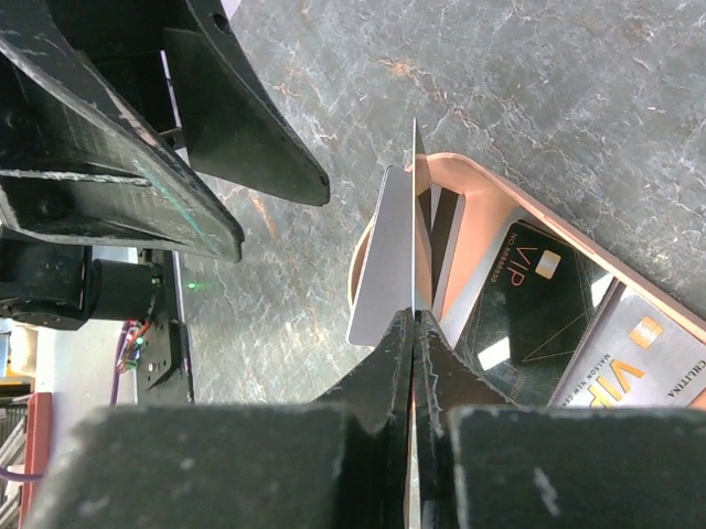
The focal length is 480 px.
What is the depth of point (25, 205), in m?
0.159
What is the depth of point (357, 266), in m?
0.254
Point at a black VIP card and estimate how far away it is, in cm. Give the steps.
Position in the image: (530, 319)
Opposite edges: (479, 292), (579, 340)
Size in the image = √((579 - 479)² + (340 - 292)²) = 111 px
Real size ≈ 5.2 cm
Depth = focal length · real size / size in the image = 480 · 5.2 / 111 = 22.5 cm
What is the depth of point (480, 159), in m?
0.260
